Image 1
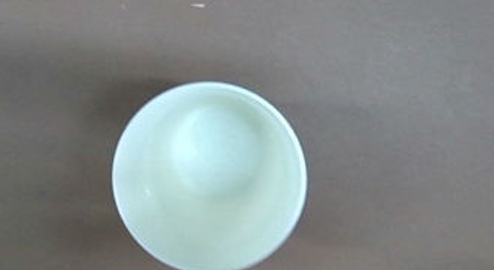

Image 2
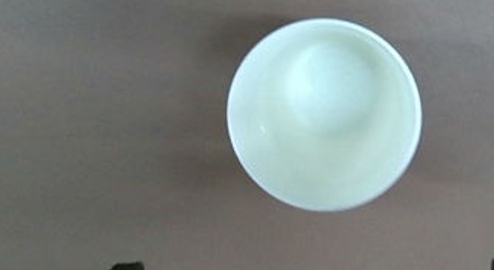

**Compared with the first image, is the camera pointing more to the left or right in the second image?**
left

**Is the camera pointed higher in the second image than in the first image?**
no

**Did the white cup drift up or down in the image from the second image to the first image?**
down

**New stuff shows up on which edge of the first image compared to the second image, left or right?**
right

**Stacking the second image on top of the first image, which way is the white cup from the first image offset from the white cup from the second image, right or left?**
left

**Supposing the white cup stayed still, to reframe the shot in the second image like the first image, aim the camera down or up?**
up

